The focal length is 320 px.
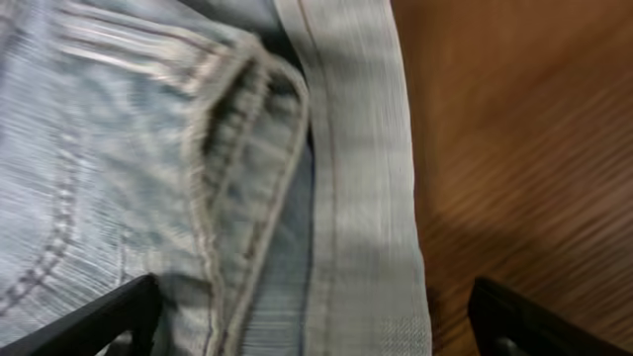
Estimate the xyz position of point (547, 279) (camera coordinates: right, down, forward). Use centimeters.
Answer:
(7.1, 3.1, 9.8)

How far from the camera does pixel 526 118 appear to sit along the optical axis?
10.7 cm

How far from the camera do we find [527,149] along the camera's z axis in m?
0.105

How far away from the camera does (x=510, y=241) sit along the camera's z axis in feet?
0.333

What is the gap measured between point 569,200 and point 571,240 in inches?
0.50

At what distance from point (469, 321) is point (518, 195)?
0.142ft

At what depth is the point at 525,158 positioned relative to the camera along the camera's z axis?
0.105m

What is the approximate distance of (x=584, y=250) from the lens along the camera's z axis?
9.8 centimetres

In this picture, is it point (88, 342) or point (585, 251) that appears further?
point (585, 251)

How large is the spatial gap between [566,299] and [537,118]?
0.189 feet

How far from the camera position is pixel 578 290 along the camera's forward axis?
96mm

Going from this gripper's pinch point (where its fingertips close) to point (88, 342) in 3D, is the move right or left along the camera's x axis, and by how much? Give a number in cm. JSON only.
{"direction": "left", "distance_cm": 4.7}

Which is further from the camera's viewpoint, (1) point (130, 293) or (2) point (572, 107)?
(2) point (572, 107)

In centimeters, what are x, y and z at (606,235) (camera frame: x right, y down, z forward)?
(8.8, 1.7, 9.7)

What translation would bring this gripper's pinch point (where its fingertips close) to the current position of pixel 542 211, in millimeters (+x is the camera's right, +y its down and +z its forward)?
(72, -24, 6)

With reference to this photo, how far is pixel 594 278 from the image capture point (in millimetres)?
96

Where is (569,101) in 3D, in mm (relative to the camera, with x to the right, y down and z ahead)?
(83, -26, 105)

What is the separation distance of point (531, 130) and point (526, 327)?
0.066 m

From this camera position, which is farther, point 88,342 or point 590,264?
point 590,264

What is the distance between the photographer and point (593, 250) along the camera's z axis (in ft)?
0.318

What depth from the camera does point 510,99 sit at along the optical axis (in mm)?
109

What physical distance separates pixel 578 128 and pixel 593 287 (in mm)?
50

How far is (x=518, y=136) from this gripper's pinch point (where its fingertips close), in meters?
0.084

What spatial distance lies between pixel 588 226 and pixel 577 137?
0.028m
